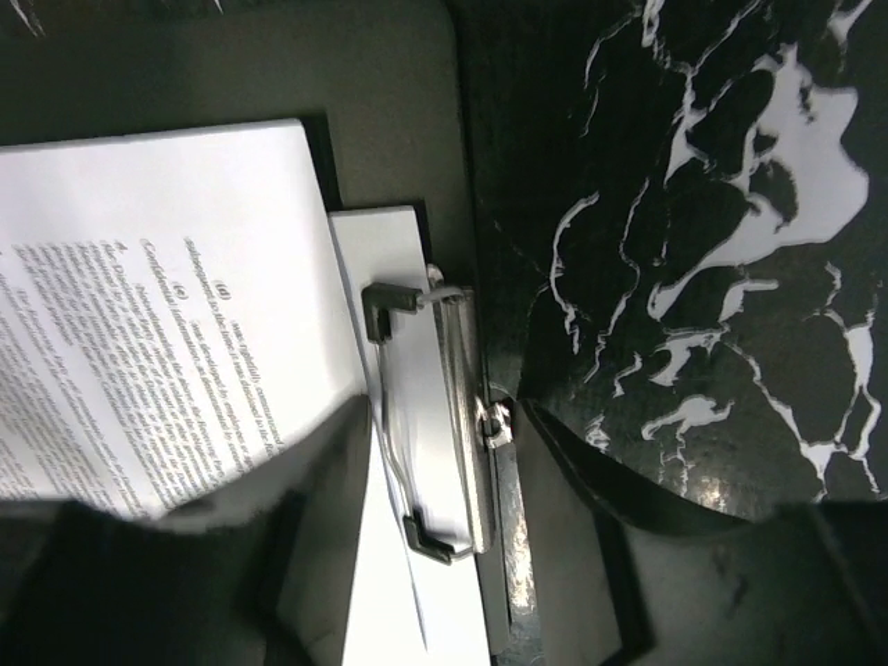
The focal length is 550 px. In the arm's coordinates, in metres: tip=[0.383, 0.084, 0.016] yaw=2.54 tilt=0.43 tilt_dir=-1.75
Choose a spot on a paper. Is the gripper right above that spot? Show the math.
Paper: pixel (176, 336)
Going straight down, the gripper lands at: (443, 408)
Error right in the image ≈ -0.079 m
Error up in the image ≈ 0.015 m
Image right, in the arm's axes = (cos(yaw), sin(yaw)) = (cos(2.54), sin(2.54)) = (-0.824, 0.566)
Image up, in the arm's axes = (-sin(yaw), cos(yaw)) = (-0.566, -0.824)
Move = error right × image right + error up × image up = -0.079 × (-0.824, 0.566) + 0.015 × (-0.566, -0.824) = (0.057, -0.057) m
New position = tip + move = (0.383, 0.084) + (0.057, -0.057) = (0.440, 0.027) m
Length of the move = √(0.057² + (-0.057)²) = 0.081 m
Lined up (within 0.02 m)? 0.081 ≥ 0.02, so no
